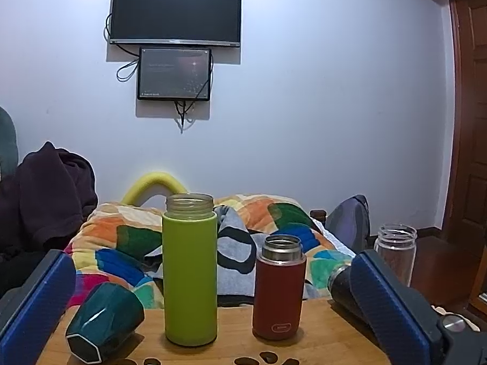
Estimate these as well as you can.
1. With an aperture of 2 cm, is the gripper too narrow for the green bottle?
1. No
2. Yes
2.
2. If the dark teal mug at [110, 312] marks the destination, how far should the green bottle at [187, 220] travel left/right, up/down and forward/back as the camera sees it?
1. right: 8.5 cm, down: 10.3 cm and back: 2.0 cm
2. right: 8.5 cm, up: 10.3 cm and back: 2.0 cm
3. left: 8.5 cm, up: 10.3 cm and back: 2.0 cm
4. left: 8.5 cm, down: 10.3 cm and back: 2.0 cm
4.
